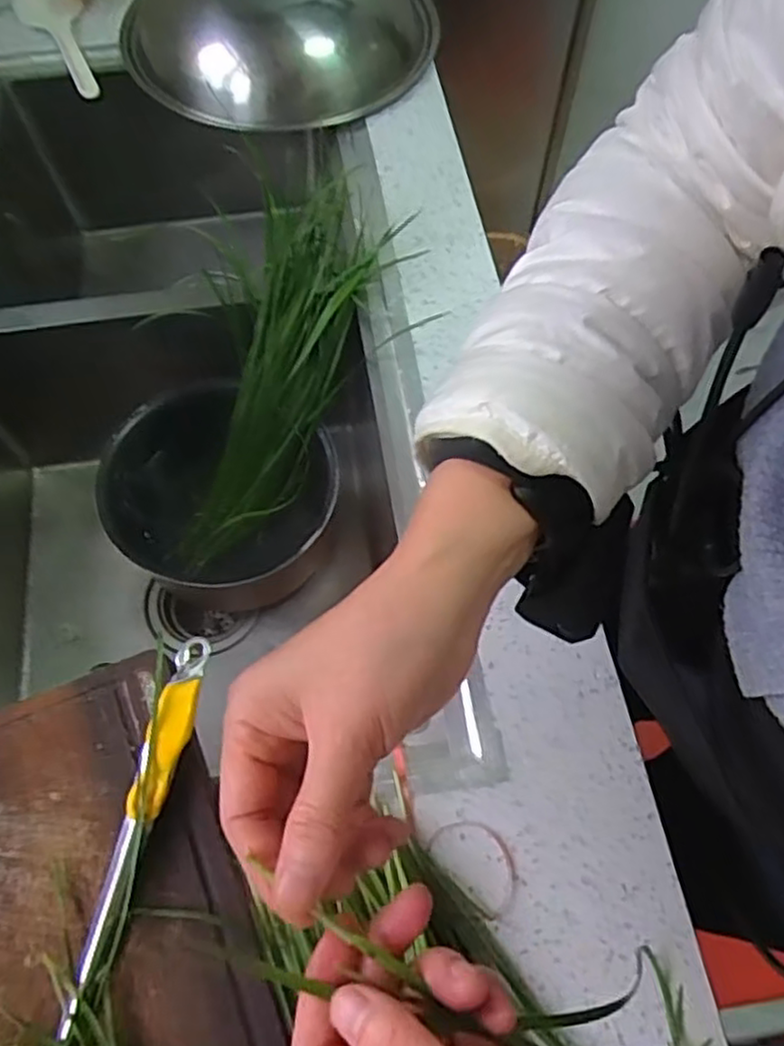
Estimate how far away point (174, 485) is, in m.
0.618
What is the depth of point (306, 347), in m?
0.610
